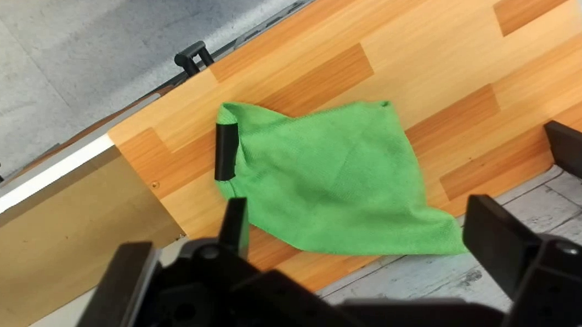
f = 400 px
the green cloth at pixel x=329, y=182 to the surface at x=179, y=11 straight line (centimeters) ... 65.4
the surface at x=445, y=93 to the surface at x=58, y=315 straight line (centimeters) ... 53.8
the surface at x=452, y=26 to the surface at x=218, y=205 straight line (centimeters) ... 25.2
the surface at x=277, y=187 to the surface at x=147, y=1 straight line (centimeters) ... 65.1
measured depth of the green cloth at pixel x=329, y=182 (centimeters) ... 31.3
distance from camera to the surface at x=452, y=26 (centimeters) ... 31.3
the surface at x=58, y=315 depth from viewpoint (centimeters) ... 52.5
